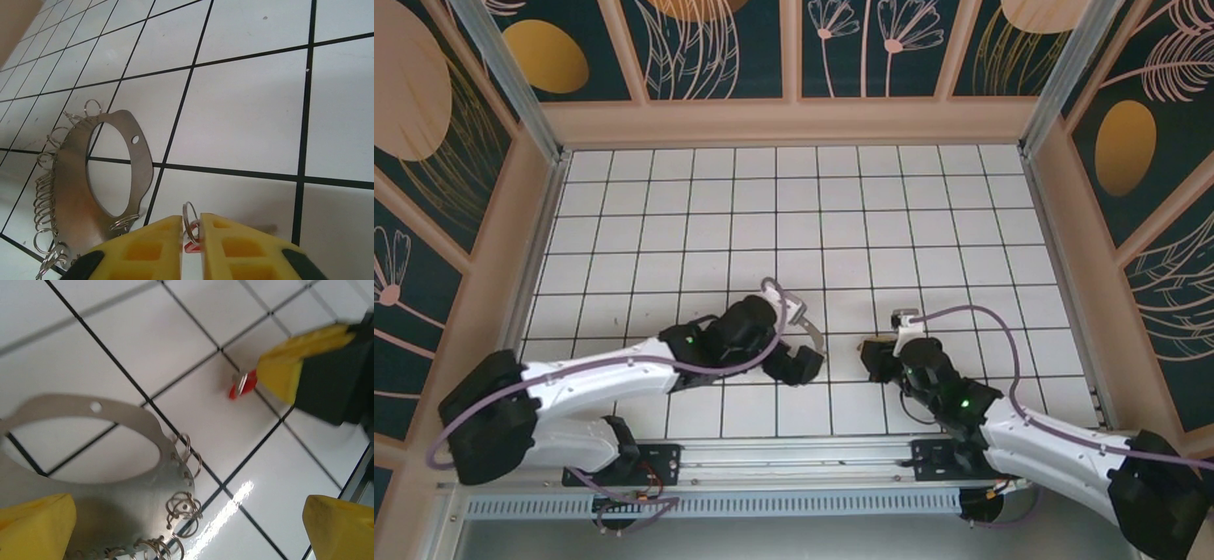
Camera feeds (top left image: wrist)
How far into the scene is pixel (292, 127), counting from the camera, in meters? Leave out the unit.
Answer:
0.145
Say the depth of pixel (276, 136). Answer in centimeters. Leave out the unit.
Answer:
14.8
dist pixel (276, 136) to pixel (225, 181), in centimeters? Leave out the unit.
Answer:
4.4
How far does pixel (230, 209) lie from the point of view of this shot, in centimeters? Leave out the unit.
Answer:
14.3
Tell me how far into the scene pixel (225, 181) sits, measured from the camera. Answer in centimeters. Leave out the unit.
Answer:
15.2
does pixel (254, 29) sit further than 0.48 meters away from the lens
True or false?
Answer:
false
